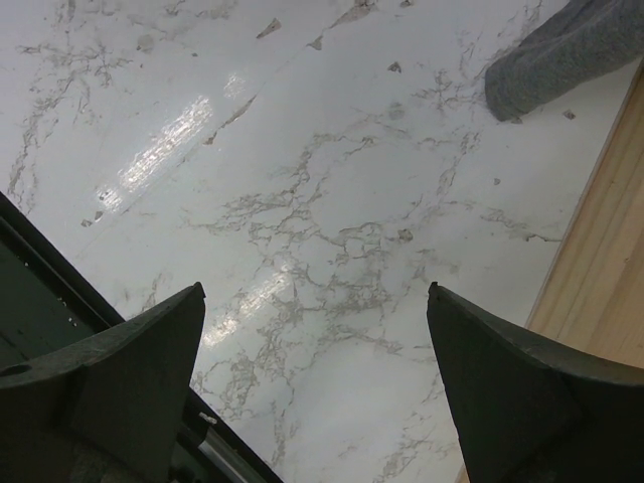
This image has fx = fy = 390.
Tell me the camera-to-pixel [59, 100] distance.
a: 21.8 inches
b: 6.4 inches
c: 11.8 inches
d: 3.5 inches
c
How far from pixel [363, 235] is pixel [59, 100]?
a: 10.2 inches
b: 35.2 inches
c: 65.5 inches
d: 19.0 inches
a
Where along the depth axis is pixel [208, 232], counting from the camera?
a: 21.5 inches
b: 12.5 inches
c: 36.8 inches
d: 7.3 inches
b
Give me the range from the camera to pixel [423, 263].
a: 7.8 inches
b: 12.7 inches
b
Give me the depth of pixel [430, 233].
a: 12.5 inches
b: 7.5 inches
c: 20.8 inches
a
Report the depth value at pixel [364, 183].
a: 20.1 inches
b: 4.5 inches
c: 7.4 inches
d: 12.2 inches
d
